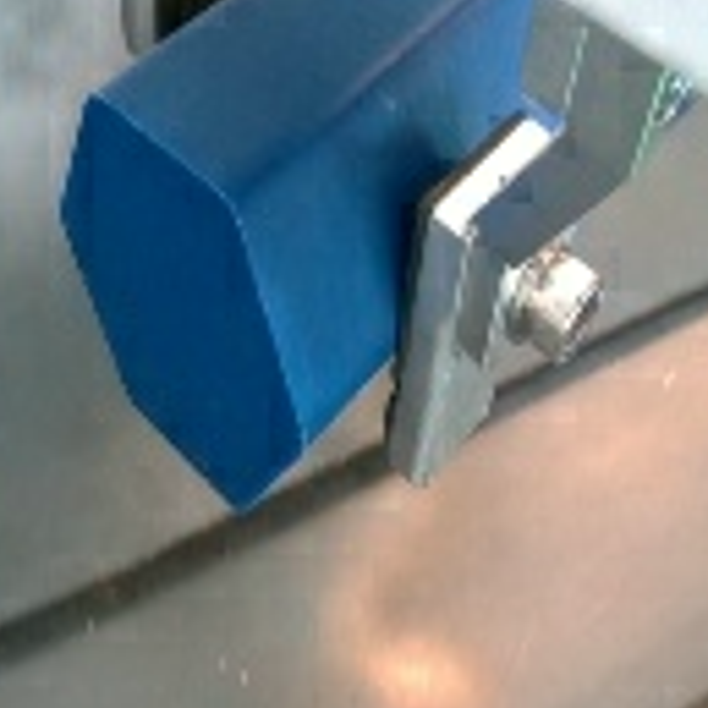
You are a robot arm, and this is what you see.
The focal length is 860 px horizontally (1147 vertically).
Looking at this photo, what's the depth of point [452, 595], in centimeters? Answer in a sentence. From where the picture was taken, point [452, 595] is about 30.1 centimeters away.
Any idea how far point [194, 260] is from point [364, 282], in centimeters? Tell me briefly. The distance from point [194, 260] to point [364, 282] is 2.6 centimeters.
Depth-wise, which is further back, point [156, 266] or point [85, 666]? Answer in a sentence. Ranking point [156, 266] and point [85, 666] by depth, the farther comes out as point [85, 666].
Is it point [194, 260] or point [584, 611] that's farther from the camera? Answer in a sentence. Seen from the camera, of point [194, 260] and point [584, 611] the further one is point [584, 611].
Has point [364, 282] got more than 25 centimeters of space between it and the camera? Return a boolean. false
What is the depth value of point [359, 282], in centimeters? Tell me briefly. The camera's distance to point [359, 282] comes out to 12.9 centimeters.
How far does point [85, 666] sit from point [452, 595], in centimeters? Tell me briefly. The distance from point [452, 595] to point [85, 666] is 12.7 centimeters.
